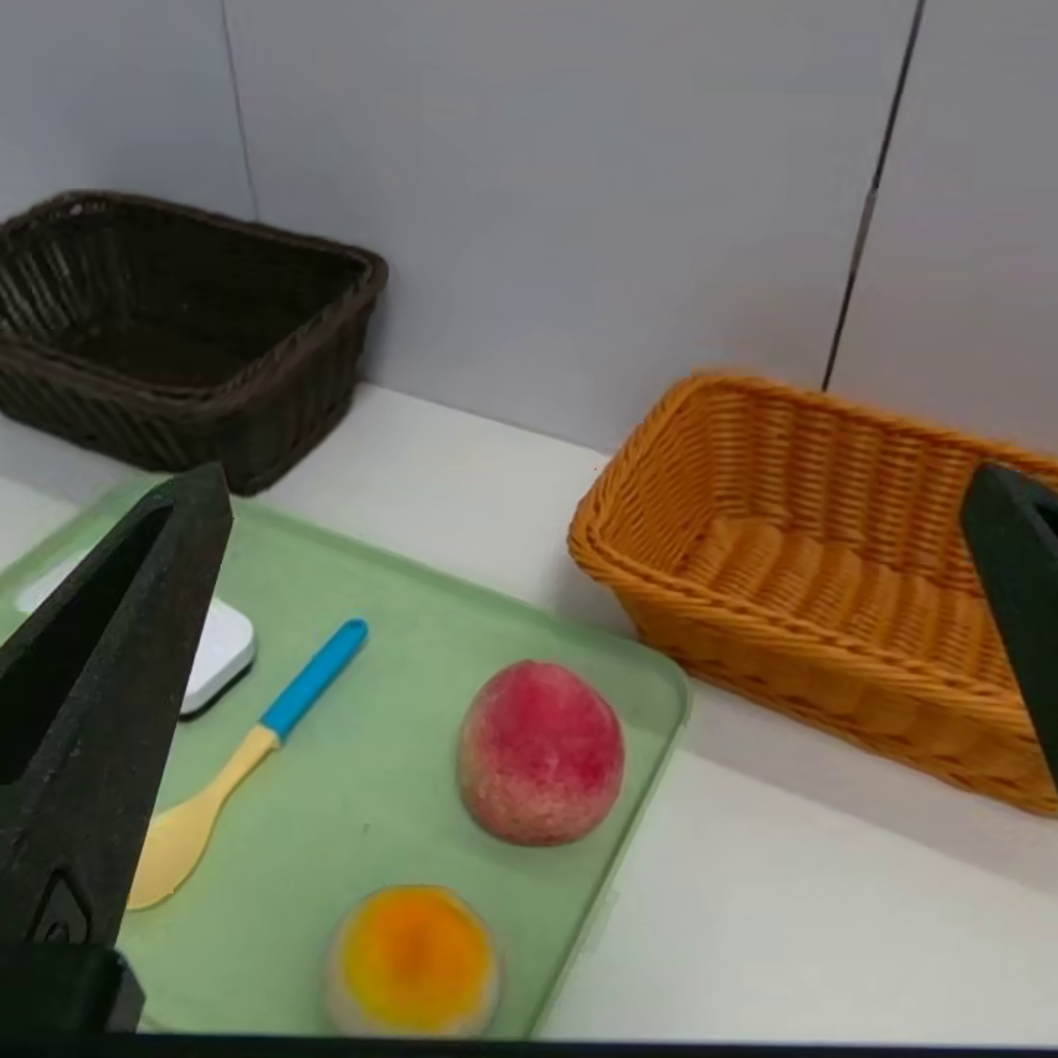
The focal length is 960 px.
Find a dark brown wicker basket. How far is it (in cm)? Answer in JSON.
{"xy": [146, 321], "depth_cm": 74.2}
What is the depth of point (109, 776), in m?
0.083
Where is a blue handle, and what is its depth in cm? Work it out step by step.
Location: (303, 692)
Endpoints: (272, 729), (362, 620)
Span in pixels = sqrt((362 - 272)^2 + (729 - 620)^2) = 141 px
Actual span ≈ 7.3 cm
Distance from the camera = focal length * actual span / span in pixels = 960 * 7.3 / 141 = 49.7 cm
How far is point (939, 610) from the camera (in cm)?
52.3
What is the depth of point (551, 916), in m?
0.396
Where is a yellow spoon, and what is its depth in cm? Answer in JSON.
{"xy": [185, 825], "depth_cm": 42.2}
